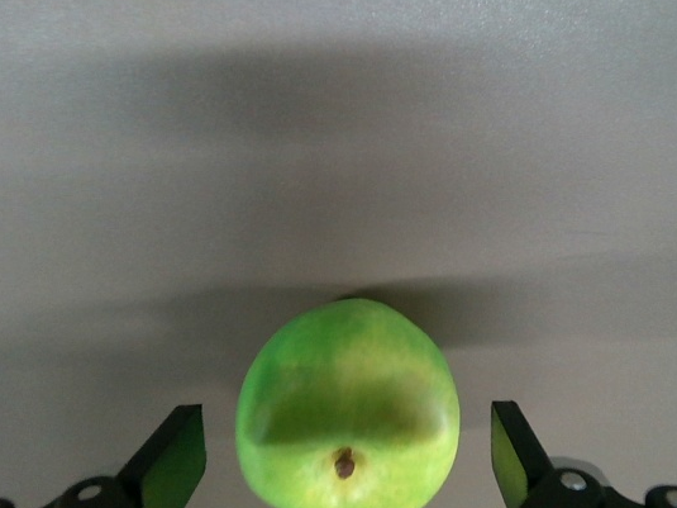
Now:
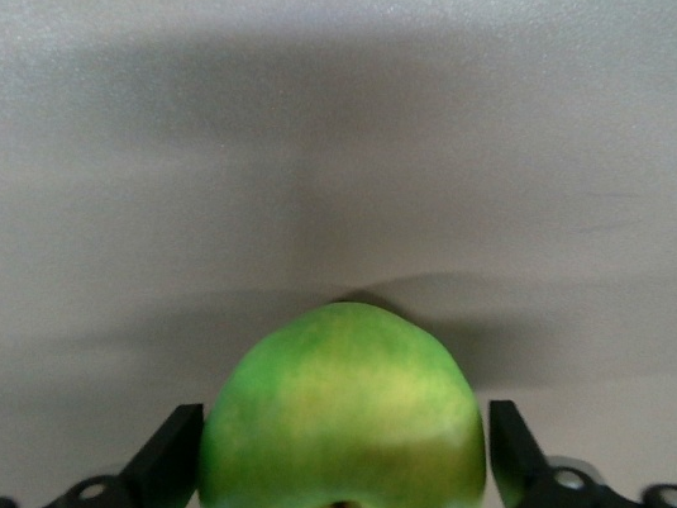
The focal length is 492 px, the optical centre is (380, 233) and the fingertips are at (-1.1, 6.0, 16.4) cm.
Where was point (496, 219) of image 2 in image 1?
[486, 211]
